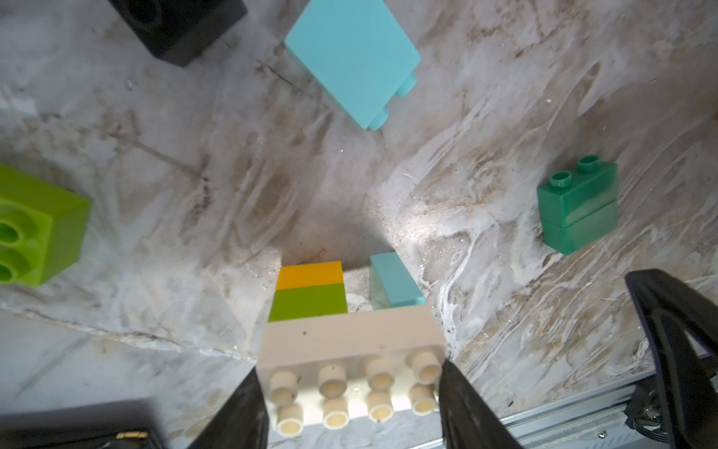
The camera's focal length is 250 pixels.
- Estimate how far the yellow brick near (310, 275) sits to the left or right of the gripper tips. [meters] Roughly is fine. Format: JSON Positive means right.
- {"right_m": -0.02}
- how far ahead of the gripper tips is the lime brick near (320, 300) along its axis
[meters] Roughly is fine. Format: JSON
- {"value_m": 0.02}
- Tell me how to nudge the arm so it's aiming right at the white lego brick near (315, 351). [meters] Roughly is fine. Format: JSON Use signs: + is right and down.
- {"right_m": -0.01, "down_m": -0.02}
